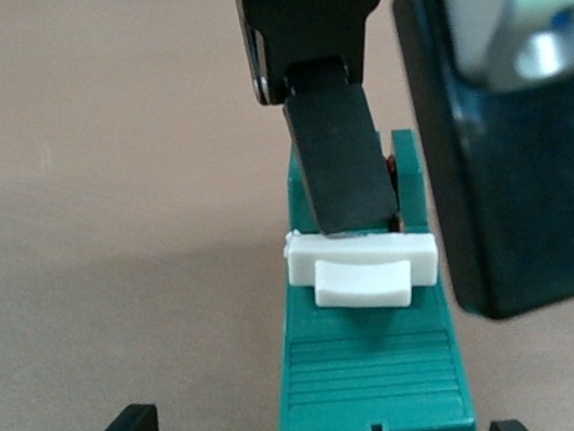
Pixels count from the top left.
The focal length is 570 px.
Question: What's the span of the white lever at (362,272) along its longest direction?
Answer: approximately 3.8 cm

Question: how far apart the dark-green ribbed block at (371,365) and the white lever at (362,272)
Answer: approximately 2.3 cm

